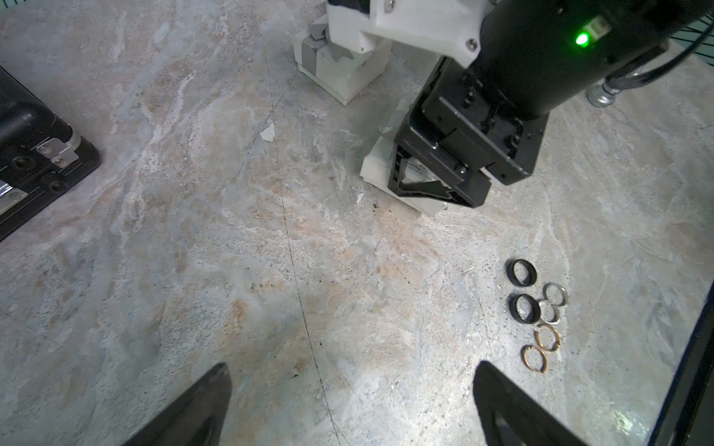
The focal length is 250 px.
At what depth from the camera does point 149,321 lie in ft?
0.621

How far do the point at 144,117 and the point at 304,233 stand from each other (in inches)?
7.84

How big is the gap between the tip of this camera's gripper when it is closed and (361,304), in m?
0.111

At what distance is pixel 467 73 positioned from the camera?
126mm

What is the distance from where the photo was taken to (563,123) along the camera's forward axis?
293 mm

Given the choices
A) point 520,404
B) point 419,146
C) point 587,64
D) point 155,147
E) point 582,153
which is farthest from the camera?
point 582,153

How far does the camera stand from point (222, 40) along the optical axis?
293mm

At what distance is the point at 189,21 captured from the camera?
0.300m

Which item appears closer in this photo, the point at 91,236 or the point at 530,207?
the point at 91,236

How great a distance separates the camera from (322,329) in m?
0.197

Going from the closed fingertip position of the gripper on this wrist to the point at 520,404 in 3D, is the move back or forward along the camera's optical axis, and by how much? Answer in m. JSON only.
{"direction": "back", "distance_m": 0.024}

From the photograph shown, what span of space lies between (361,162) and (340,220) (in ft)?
0.209

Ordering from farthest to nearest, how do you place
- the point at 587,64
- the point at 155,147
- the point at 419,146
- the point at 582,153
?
1. the point at 582,153
2. the point at 155,147
3. the point at 419,146
4. the point at 587,64

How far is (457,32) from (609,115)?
325 mm

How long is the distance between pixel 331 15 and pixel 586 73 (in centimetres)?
13.2

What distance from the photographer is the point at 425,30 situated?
0.125 metres

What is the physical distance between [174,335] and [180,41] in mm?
301

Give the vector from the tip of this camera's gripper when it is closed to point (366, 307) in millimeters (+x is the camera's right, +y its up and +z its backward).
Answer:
(12, -11, -110)

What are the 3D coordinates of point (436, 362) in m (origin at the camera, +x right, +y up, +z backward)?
(0.066, -0.099, -0.196)

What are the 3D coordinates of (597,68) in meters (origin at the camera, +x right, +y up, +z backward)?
(0.097, 0.059, -0.099)

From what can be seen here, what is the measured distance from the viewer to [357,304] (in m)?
0.205

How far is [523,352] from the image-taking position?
203 mm

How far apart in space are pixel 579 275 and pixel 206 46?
0.451 metres

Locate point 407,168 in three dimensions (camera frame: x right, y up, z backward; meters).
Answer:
(0.041, 0.041, -0.187)

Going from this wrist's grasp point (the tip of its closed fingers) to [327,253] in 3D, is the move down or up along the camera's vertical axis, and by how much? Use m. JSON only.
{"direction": "up", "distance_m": 0.029}

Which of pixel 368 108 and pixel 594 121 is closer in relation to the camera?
pixel 368 108

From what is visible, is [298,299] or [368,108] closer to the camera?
[298,299]
